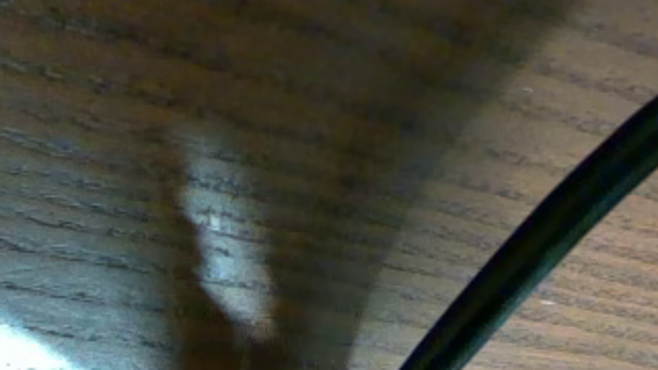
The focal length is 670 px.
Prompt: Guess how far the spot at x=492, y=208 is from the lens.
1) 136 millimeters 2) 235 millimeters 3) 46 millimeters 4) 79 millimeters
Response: 4)

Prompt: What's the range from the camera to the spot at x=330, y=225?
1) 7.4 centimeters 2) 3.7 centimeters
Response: 1)

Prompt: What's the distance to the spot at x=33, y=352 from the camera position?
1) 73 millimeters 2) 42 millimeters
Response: 1)

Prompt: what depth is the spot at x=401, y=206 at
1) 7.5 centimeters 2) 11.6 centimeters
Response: 1)

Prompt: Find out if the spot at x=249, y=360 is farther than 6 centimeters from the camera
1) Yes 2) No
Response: 1)

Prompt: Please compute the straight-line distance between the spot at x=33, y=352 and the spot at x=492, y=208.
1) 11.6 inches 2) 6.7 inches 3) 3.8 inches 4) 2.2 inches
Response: 4)

